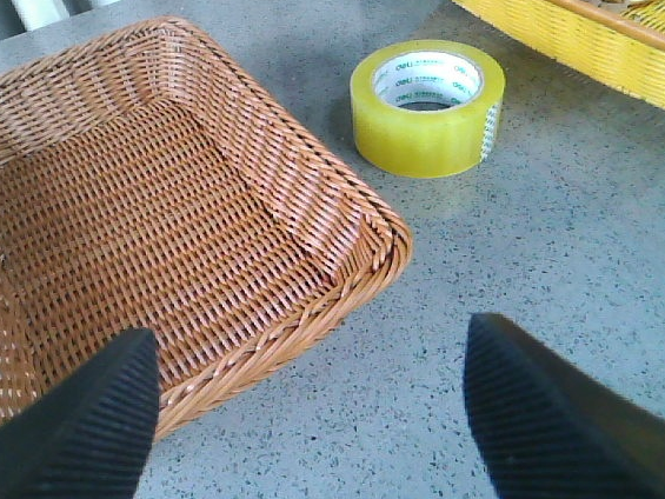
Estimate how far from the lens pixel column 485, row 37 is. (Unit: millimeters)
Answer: 506
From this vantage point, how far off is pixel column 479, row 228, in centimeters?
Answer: 37.4
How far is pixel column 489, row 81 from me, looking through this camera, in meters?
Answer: 0.393
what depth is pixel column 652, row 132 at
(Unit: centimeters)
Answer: 41.2
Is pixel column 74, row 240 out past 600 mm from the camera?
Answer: no
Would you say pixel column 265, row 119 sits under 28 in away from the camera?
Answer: yes
